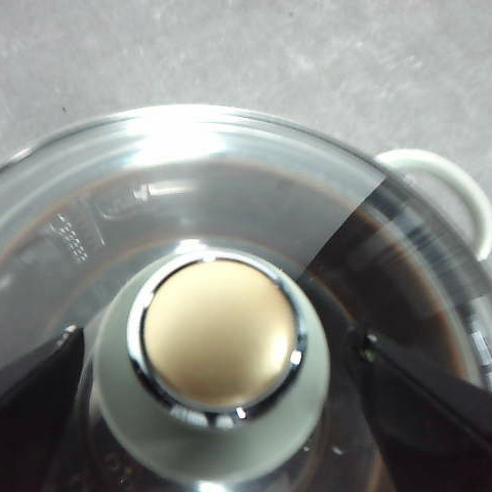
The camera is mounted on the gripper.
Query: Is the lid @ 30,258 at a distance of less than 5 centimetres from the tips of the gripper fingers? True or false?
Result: false
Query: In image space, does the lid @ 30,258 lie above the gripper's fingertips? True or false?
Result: true
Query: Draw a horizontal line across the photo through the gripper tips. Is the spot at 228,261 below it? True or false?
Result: false
